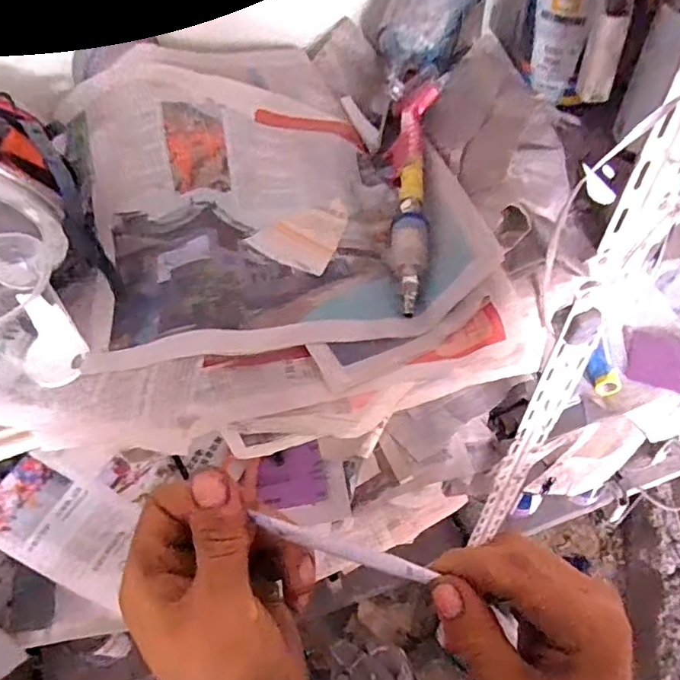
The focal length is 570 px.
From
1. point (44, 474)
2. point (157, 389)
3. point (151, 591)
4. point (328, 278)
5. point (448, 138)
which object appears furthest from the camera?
point (44, 474)

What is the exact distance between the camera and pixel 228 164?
0.59 meters

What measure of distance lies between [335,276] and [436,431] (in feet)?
1.43

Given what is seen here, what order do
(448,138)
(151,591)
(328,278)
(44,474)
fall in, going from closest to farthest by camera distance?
(151,591) < (328,278) < (448,138) < (44,474)

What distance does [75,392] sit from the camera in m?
0.48

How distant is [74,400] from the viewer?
47.4cm

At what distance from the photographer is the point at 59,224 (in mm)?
516

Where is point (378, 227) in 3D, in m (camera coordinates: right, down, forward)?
(0.041, -0.108, 0.610)

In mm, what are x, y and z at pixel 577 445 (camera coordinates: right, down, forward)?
(452, 204, 1046)

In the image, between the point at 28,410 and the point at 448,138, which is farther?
the point at 448,138

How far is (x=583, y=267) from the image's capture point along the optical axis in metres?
0.60

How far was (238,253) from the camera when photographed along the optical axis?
21.12 inches

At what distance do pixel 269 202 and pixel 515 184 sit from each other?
242 mm

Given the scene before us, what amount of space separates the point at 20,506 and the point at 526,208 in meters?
0.75

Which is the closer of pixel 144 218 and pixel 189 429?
pixel 189 429

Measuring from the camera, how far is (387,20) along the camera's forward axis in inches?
27.84

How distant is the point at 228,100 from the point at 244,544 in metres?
0.54

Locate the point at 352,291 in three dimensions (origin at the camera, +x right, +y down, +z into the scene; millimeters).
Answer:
(12, -39, 537)

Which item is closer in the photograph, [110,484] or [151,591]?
[151,591]

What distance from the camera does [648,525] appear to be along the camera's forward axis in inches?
55.74

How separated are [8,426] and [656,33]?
669 mm

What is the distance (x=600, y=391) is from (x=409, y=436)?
0.41m

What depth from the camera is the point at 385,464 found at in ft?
2.89
